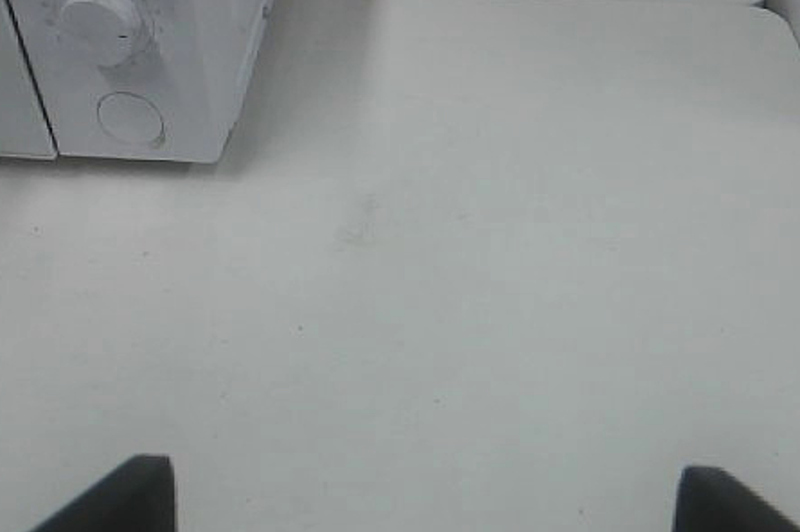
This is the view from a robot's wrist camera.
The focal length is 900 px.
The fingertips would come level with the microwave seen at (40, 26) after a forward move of 0.384 m.
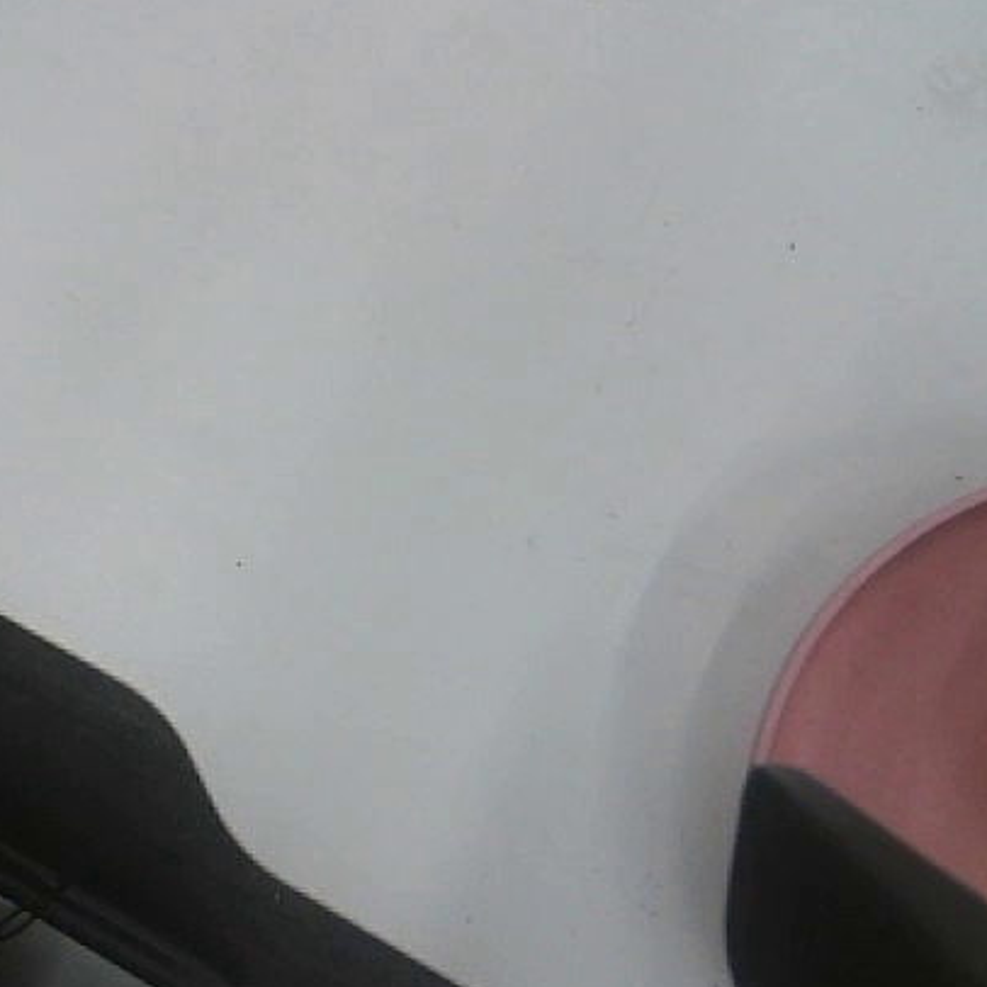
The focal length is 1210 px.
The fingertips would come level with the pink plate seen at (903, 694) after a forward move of 0.187 m.
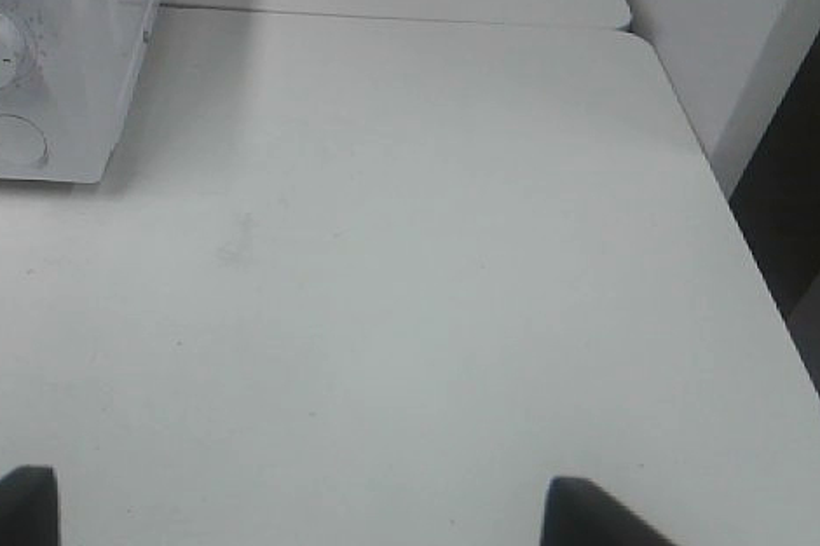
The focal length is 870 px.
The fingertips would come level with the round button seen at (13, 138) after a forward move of 0.405 m.
